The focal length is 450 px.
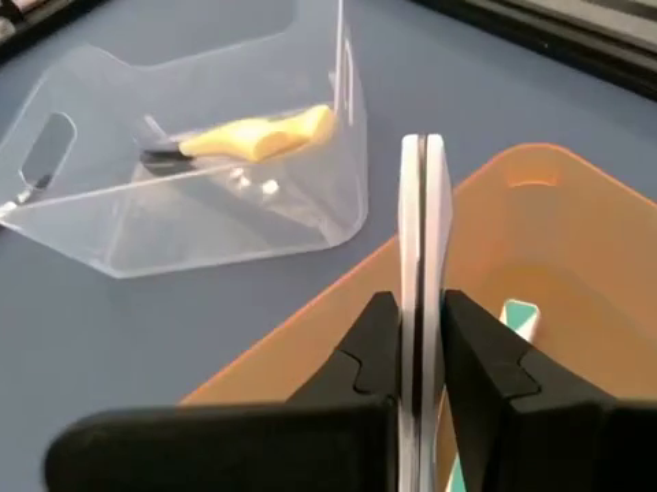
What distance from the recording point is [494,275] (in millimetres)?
209

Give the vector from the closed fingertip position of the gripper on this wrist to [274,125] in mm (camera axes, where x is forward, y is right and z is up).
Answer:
(76, -43, 67)

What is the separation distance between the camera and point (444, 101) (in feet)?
0.94

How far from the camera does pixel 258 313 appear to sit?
24.6 centimetres

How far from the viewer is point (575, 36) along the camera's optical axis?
0.835 ft

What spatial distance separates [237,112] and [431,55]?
0.497 feet

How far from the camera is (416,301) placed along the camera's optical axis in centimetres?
9.2

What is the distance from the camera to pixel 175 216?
0.23 m

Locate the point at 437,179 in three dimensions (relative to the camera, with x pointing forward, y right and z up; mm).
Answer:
(96, 24, 15)

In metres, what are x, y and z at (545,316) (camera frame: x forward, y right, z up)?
(0.190, 0.097, -0.031)

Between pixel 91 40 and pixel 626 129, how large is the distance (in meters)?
0.53

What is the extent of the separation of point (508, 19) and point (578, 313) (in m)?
0.21

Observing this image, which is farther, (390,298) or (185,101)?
(185,101)

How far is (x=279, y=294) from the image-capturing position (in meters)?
0.25

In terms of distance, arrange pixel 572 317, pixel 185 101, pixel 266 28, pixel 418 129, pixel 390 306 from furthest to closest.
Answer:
pixel 266 28, pixel 185 101, pixel 418 129, pixel 572 317, pixel 390 306

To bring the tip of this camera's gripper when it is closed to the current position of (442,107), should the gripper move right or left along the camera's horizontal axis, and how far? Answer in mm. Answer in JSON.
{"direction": "right", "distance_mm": 54}

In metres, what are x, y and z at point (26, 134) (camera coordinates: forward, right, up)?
(0.286, -0.182, 0.068)

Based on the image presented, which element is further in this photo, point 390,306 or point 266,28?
point 266,28

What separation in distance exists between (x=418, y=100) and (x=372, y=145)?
0.05 metres

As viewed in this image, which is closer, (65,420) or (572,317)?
(572,317)

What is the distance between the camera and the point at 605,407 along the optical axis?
39mm

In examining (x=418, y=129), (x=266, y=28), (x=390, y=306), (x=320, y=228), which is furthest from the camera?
(x=266, y=28)

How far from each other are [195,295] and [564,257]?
7.94 inches

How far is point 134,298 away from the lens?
282 millimetres

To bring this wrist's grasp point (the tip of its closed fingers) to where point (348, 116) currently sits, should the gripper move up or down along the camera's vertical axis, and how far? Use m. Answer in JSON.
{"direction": "up", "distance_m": 0.083}

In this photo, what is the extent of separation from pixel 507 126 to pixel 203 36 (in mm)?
312

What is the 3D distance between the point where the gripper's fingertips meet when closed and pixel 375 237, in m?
0.14
